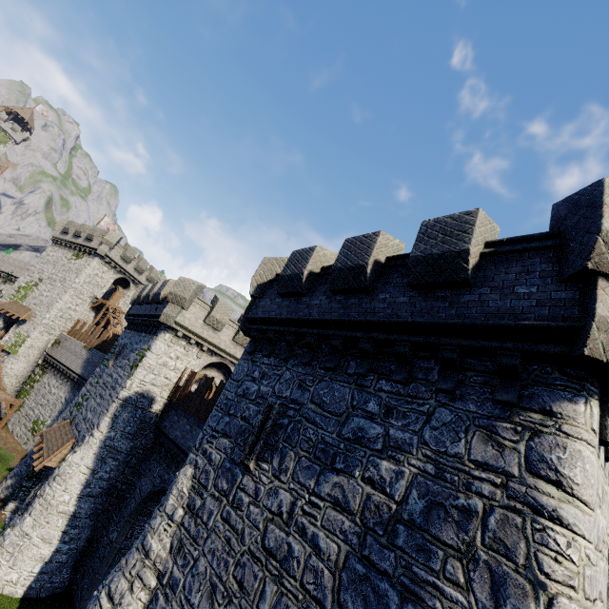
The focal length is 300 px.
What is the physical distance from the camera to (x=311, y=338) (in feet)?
29.1

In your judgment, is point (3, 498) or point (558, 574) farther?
point (3, 498)

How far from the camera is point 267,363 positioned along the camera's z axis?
10.1 meters

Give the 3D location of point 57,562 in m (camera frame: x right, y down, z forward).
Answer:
(-12.29, 12.86, 15.16)

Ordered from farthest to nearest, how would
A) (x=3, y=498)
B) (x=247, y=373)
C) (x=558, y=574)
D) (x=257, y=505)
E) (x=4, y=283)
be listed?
(x=4, y=283)
(x=3, y=498)
(x=247, y=373)
(x=257, y=505)
(x=558, y=574)

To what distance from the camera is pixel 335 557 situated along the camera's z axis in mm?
5531

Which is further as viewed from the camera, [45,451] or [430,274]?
[45,451]

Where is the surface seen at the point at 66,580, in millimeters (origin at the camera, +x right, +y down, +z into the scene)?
(-12085, 14014, 15438)

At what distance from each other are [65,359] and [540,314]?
40.1m

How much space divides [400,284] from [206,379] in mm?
13570

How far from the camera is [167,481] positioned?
15.7 m

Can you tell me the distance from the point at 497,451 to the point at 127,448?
19547mm

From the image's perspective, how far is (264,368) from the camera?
33.2 feet

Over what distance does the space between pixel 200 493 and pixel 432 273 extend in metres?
8.67

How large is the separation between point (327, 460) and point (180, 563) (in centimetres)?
499

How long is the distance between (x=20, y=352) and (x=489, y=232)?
145 feet

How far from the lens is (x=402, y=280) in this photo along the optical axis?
7.61 meters

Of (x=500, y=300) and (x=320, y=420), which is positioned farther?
(x=320, y=420)

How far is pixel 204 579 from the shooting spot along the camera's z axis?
707cm

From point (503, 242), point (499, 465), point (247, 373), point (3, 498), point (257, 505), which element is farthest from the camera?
point (3, 498)

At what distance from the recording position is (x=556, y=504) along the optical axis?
4.15 meters

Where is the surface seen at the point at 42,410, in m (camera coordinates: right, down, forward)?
(-25.52, 10.33, 29.64)

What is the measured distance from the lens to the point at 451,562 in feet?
14.7
